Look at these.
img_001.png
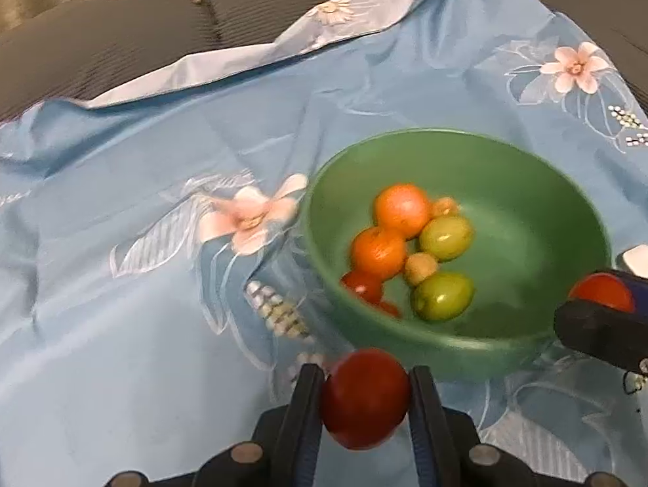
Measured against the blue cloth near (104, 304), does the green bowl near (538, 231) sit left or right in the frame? right
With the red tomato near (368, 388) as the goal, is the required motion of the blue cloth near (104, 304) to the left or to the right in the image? right
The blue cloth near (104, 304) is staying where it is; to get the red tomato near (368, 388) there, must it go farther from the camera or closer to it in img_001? farther
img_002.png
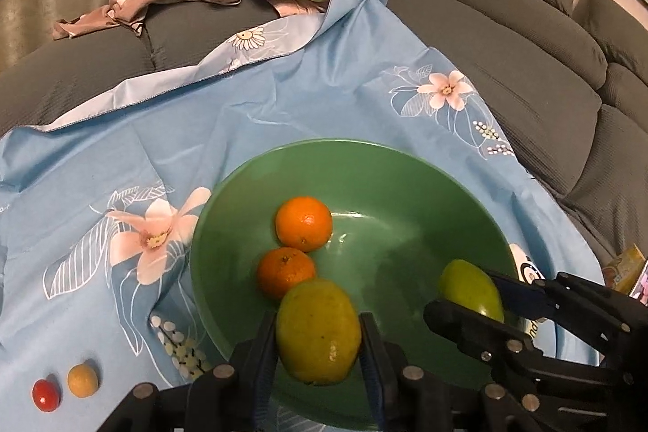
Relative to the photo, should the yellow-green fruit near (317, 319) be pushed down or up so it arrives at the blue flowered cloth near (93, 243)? up
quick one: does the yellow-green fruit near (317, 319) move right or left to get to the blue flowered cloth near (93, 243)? left
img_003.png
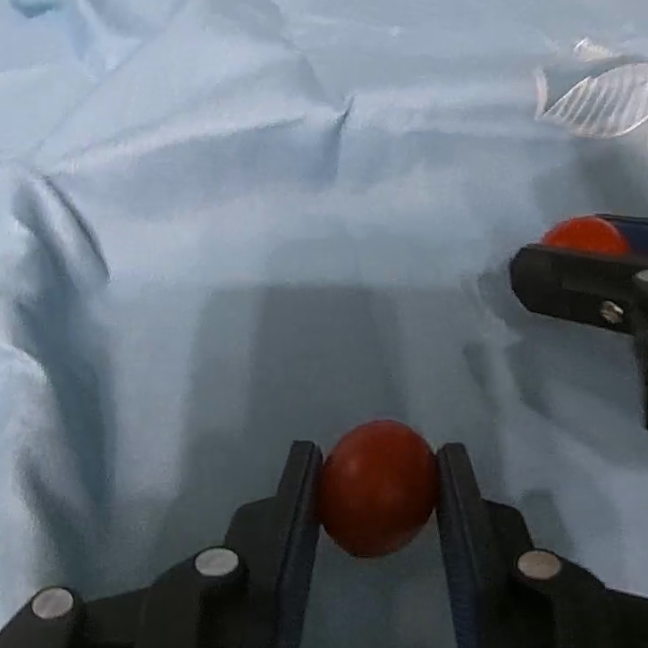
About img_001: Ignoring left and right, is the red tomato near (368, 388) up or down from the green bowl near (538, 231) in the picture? down
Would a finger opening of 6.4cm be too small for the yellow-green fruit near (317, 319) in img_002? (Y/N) N
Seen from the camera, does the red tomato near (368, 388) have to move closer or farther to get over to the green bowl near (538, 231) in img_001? farther
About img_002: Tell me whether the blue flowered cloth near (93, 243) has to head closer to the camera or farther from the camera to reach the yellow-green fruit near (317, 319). closer
